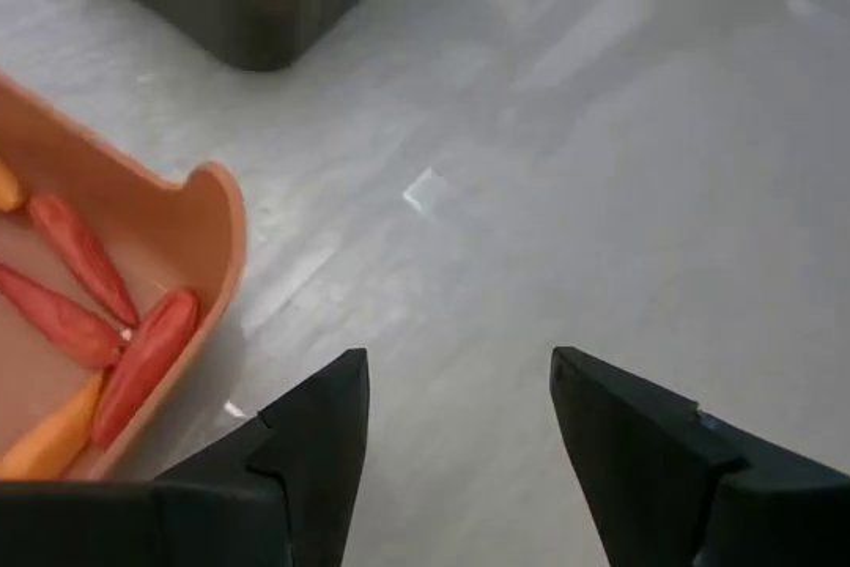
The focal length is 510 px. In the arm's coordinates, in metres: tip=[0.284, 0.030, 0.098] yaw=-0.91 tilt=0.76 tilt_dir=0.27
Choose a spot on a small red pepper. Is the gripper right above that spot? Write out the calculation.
Small red pepper: at (76, 329)
Where the gripper would land: (350, 420)
Offset right in the picture ≈ -0.098 m
Offset up in the picture ≈ 0.025 m
Picture right, in the arm's axes = (cos(yaw), sin(yaw)) = (cos(-0.91), sin(-0.91)) = (0.614, -0.790)
Picture up, in the arm's axes = (-sin(yaw), cos(yaw)) = (0.790, 0.614)
Move = offset right × picture right + offset up × picture up = -0.098 × (0.614, -0.790) + 0.025 × (0.790, 0.614) = (-0.040, 0.093) m
Target = tip + move = (0.284, 0.030) + (-0.040, 0.093) = (0.244, 0.123) m
Length of the move = √((-0.040)² + 0.093²) = 0.101 m
Lined up (within 0.02 m)? 0.101 ≥ 0.02, so no
